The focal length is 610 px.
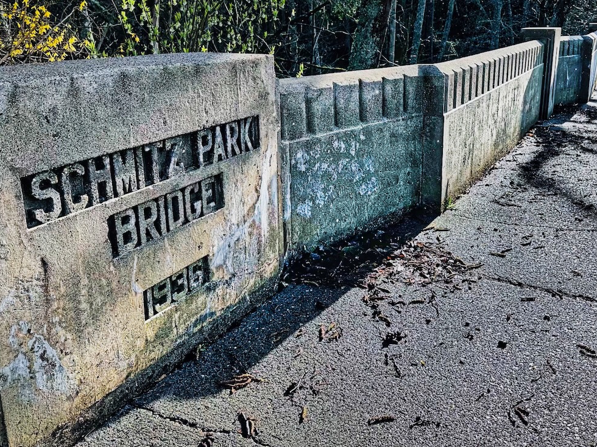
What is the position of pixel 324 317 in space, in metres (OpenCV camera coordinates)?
(0.15, 0.54, 3.52)

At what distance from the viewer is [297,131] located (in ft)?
12.6

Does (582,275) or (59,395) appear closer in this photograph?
(59,395)

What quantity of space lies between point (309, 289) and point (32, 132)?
211 centimetres

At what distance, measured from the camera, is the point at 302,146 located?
3902 mm

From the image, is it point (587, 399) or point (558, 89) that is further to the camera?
point (558, 89)

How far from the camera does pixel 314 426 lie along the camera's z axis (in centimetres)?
260

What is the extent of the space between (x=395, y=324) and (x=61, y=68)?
7.05 ft

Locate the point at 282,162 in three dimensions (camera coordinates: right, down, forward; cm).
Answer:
(-9, -38, 374)

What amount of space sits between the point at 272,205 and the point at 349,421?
1.43 meters

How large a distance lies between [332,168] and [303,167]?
12.2 inches

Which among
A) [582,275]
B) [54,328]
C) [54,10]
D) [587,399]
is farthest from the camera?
[54,10]

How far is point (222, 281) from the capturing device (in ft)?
10.8

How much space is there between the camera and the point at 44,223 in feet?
7.28

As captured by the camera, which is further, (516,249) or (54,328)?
(516,249)

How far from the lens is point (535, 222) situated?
16.9ft

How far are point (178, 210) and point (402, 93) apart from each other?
244 cm

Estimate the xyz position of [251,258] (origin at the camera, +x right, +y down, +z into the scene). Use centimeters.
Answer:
(-27, 20, 351)

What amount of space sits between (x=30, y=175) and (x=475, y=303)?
2.60 m

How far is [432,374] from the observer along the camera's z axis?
297cm

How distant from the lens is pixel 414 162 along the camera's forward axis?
16.2ft

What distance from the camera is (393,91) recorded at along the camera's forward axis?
4563mm

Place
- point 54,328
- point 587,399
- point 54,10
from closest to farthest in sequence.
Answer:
point 54,328 < point 587,399 < point 54,10
